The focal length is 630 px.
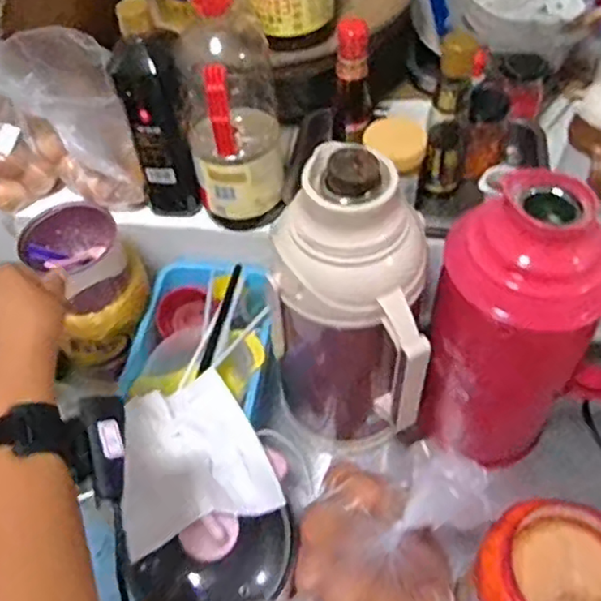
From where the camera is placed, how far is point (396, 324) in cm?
55.4

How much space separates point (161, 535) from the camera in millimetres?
606

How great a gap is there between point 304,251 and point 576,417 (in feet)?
1.447

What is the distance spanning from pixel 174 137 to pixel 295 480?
425mm

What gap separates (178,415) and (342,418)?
20.0 cm

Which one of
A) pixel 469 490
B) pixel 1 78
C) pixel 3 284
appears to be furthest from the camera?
pixel 1 78

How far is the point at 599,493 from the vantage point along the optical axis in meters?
0.761

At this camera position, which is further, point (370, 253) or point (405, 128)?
point (405, 128)

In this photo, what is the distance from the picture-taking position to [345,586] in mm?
599

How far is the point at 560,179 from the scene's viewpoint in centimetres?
54.6

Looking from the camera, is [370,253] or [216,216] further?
[216,216]

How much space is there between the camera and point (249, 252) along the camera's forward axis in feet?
2.603

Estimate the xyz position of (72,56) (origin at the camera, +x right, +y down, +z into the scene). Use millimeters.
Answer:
(-282, -303, 746)

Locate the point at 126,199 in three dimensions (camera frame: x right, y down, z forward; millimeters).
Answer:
(-218, -127, 770)

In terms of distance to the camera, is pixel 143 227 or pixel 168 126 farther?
pixel 143 227

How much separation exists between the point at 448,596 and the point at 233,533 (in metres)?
0.208

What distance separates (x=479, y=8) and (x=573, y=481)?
1.916 feet

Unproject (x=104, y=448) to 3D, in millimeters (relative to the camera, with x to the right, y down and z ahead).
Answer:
(-129, 95, 413)

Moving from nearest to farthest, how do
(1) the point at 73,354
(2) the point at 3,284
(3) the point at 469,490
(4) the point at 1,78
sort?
(2) the point at 3,284, (3) the point at 469,490, (4) the point at 1,78, (1) the point at 73,354

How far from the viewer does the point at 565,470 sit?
0.778 meters

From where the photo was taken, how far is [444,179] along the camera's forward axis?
759 millimetres

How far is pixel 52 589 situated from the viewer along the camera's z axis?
329 millimetres

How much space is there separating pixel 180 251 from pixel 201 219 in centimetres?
5.0
